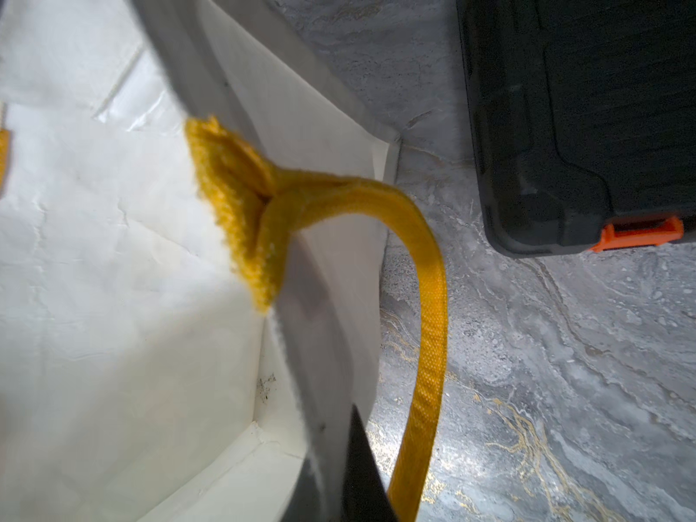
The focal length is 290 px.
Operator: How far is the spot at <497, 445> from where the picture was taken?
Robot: 9.7 in
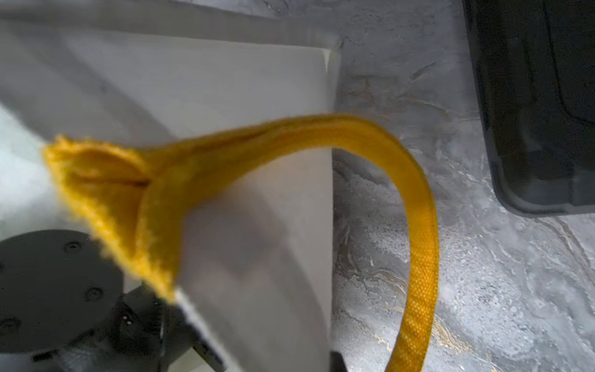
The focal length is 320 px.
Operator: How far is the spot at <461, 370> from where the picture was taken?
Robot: 9.5 in
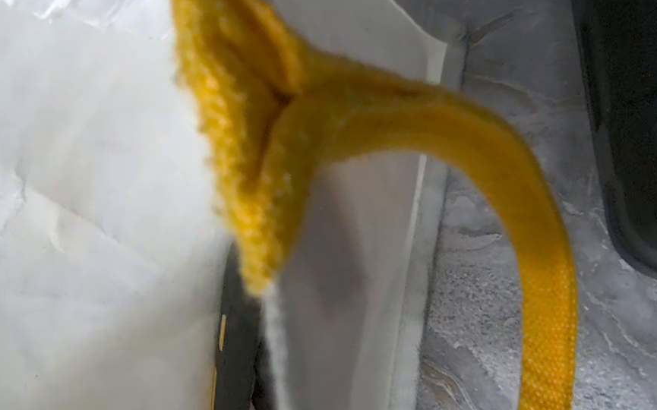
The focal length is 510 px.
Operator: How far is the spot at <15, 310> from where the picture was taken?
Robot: 9.0 in
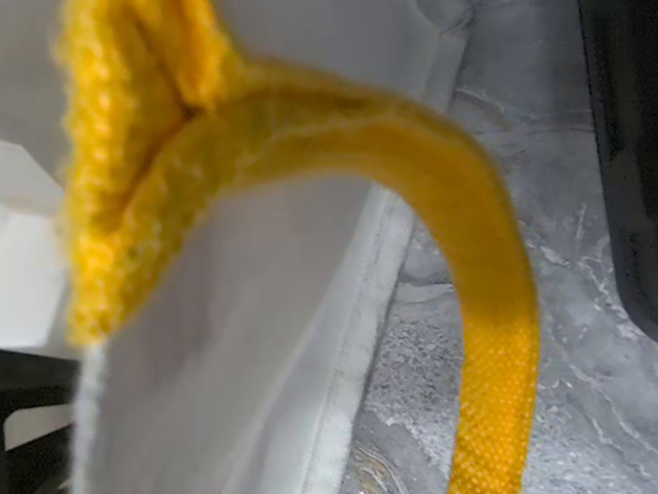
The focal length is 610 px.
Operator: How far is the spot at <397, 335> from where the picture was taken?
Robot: 11.0 in
